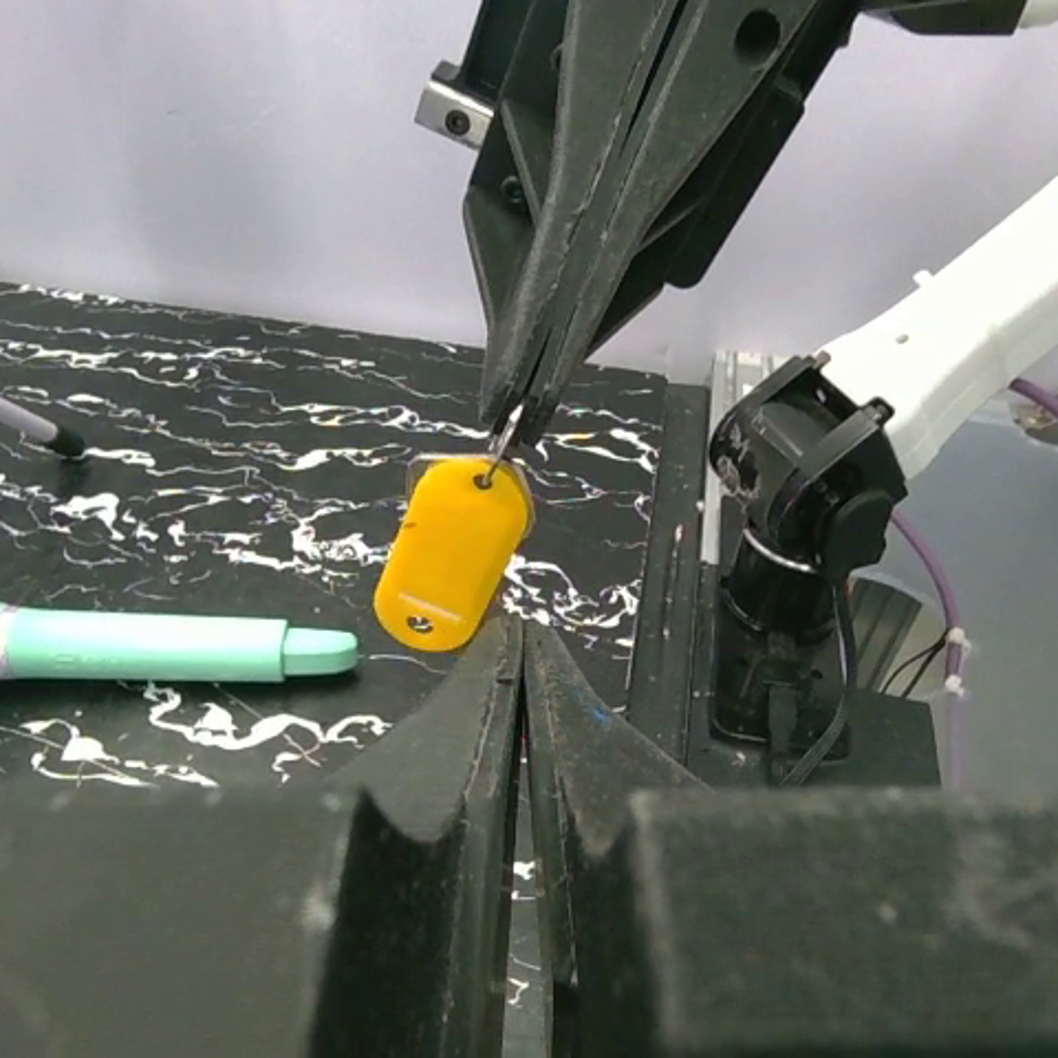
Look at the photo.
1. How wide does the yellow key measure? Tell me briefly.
roughly 21 mm
